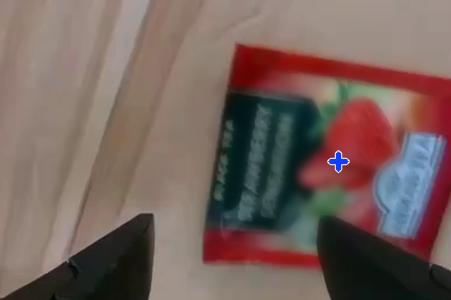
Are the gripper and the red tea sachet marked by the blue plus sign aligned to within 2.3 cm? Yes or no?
no
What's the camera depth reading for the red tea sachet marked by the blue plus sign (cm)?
approx. 11.2 cm
